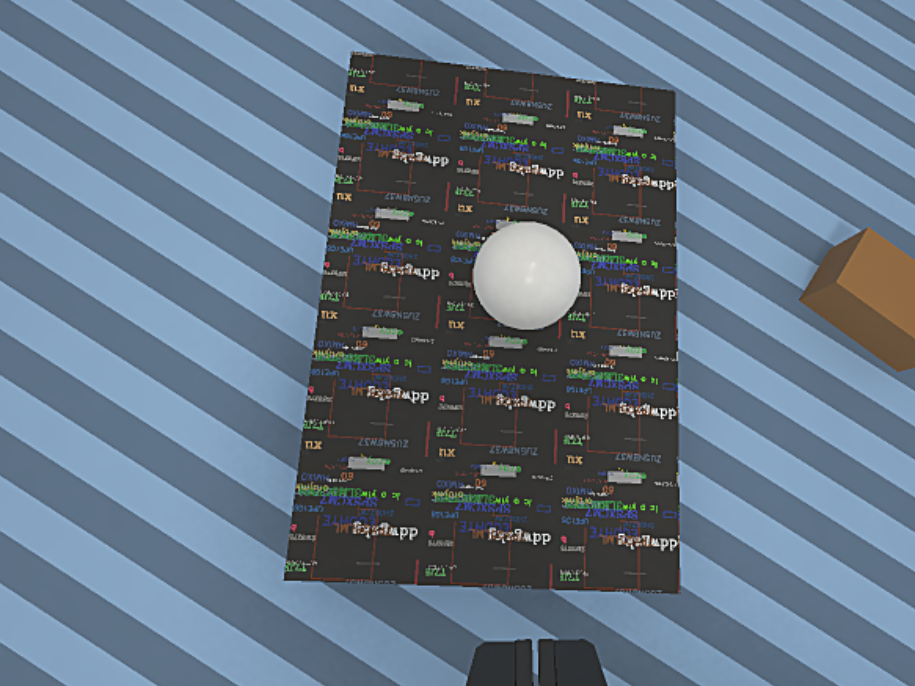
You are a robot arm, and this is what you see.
Is the book left or right of the gripper, and by how much (centimeters)? Count right as positive.
Answer: -2.1
Next target point 912,153: what gripper-frame move gets the fingertips there (centimeters)? Count right and up and forward as positive.
Answer: [+19.9, +3.2, +31.2]
Give me the depth of the ball. (in centimeters)
Answer: 28.8
Euclidean distance, fingertips → the block at pixel 887,302 (centimeters)?
Answer: 28.0
what depth is the book at
(in centimeters)
Answer: 31.4
